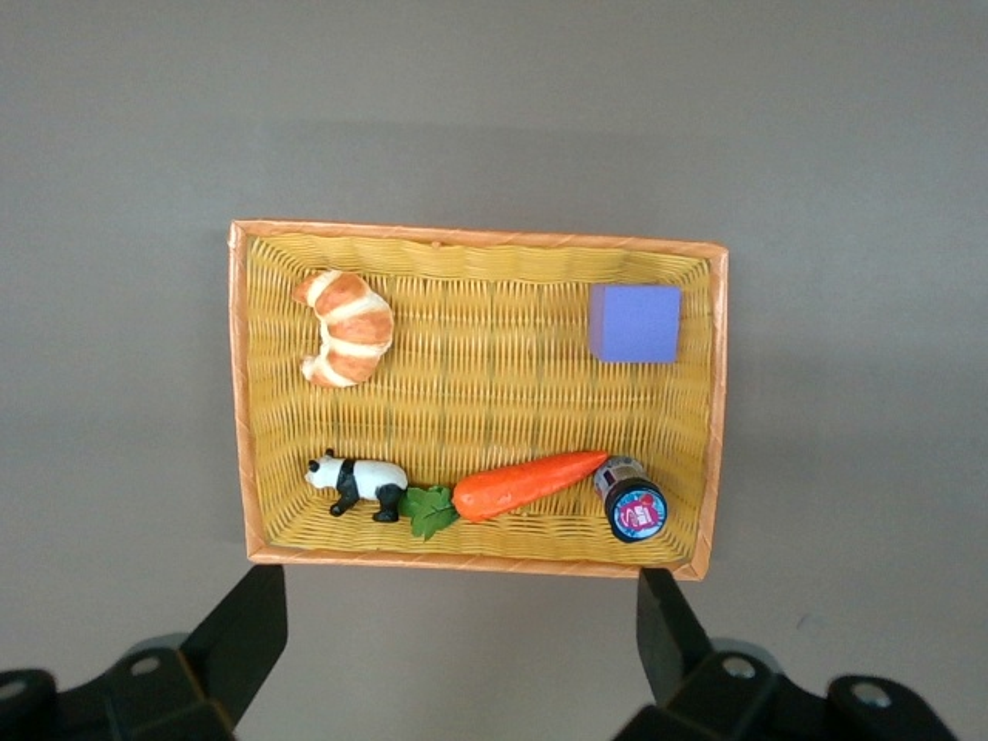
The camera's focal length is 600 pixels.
Ignoring sideways offset, the basket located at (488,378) is ahead of the fingertips along the tool axis by 38.2 centimetres.
To face the basket head-on, the arm should shift in its camera frame up.
